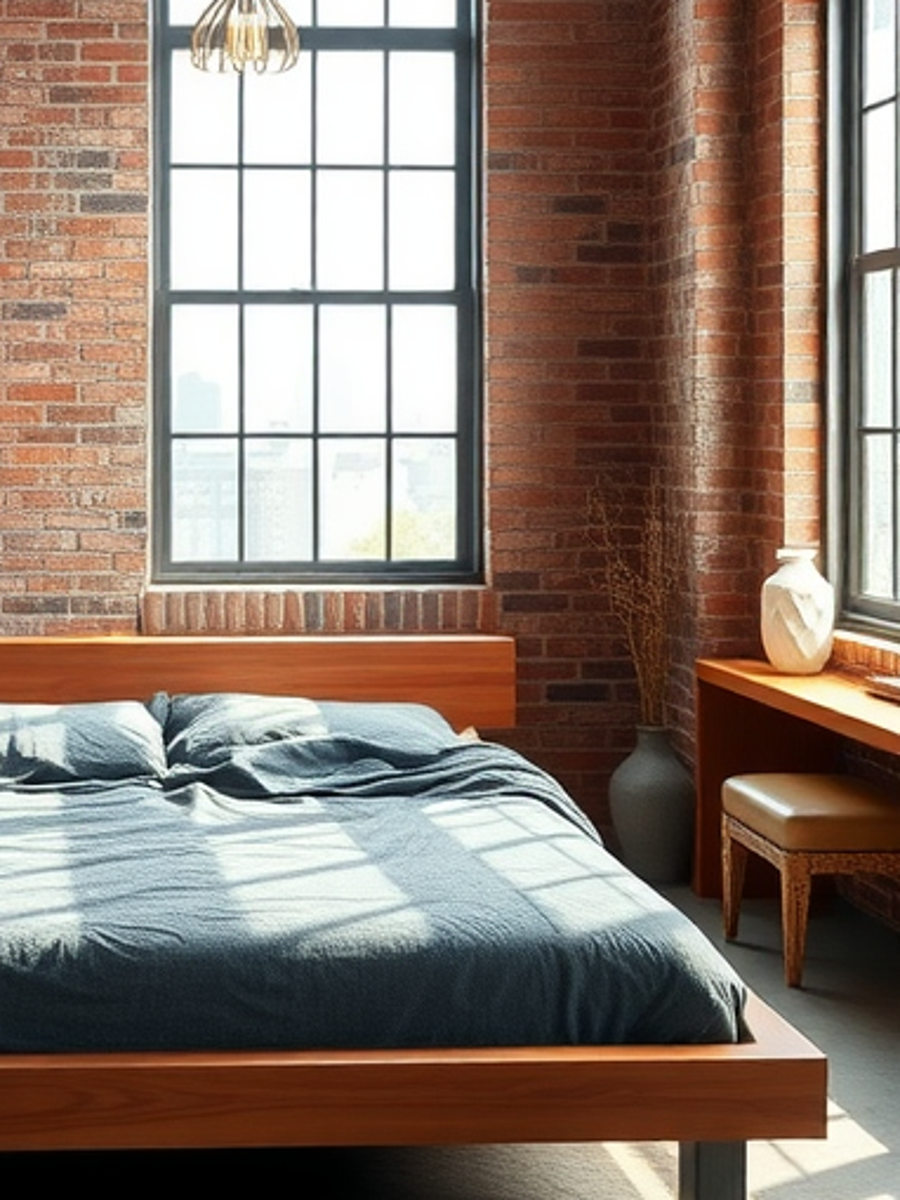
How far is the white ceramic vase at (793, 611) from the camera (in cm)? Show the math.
Opposite edges: (797, 546), (797, 675)
Physical span ~ 34.8 cm
Apparent span = 675 - 546 = 129 px
Focal length ~ 1890 px
Distance from the camera = focal length * physical span / apparent span = 1890 * 34.8 / 129 = 509.9 cm
